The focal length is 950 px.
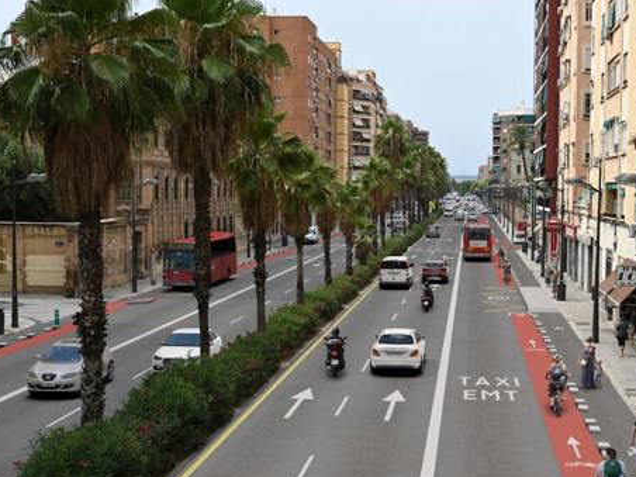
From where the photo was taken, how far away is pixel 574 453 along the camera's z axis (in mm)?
22492

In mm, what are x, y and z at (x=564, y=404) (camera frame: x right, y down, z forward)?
(7452, 5012, 28356)

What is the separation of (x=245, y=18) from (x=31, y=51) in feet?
33.0

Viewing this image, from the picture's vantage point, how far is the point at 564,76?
7860 cm

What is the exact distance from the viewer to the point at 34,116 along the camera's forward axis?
19436 mm

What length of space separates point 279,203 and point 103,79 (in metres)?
20.2

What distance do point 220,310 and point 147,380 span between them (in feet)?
97.5

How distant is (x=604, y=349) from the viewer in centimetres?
3911

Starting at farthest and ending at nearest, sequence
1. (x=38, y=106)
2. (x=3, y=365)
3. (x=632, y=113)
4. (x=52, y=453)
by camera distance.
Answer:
(x=632, y=113), (x=3, y=365), (x=38, y=106), (x=52, y=453)

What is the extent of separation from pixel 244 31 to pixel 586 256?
41987 millimetres

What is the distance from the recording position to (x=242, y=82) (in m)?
28.6

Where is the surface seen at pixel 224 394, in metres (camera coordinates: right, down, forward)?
(-2.40, 4.01, 24.45)

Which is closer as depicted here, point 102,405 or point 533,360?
point 102,405

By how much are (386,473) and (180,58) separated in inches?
533

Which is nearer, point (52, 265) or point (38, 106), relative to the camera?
point (38, 106)

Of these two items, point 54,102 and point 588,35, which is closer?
point 54,102

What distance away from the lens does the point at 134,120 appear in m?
20.3

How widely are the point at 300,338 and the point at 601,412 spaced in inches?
543

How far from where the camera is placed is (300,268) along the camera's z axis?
150 ft

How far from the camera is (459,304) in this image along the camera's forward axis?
55.8 metres

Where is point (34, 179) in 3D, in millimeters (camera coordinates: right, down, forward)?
(-13532, -2820, 45905)

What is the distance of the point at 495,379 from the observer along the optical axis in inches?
1275

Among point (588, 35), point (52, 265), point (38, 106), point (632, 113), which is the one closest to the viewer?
point (38, 106)
